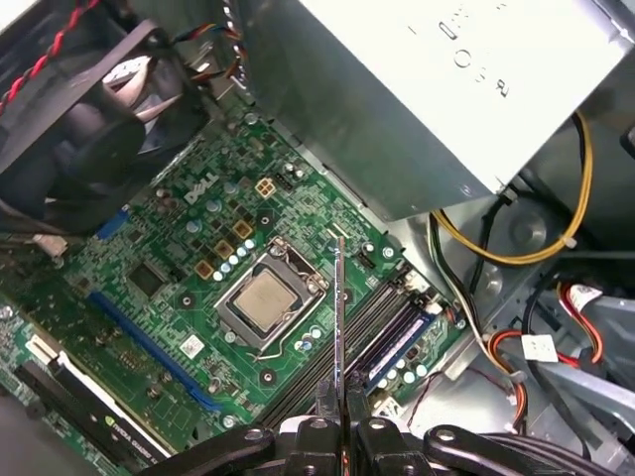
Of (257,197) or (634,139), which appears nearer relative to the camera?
(634,139)

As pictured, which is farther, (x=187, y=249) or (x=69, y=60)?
(x=187, y=249)

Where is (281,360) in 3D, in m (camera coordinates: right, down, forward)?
(-0.024, 0.080, 0.267)

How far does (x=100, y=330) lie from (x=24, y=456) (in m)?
0.090

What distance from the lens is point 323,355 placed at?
26.4 centimetres

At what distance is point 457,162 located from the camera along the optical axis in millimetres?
136

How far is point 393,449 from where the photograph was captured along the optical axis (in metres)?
0.091

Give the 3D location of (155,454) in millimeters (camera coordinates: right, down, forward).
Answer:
(-79, 104, 191)

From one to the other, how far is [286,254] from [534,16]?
18.4 centimetres

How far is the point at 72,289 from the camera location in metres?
0.239

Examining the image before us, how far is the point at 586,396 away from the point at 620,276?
3.06 inches

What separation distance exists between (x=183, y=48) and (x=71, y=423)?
0.782 ft

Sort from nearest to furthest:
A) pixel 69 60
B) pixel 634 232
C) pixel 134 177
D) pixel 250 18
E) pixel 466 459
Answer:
pixel 466 459 → pixel 69 60 → pixel 250 18 → pixel 134 177 → pixel 634 232

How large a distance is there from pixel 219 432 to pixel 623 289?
10.29 inches

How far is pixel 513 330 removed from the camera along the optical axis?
24.9 centimetres

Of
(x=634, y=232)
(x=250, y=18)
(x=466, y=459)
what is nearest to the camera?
(x=466, y=459)

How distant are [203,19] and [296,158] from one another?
0.338 feet

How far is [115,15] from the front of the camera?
12.8 cm

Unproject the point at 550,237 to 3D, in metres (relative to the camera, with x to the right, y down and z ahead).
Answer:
(0.177, -0.004, 0.296)

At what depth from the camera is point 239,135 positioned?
10.62 inches

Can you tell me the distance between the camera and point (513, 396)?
0.957 feet

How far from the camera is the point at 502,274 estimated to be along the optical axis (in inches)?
11.52
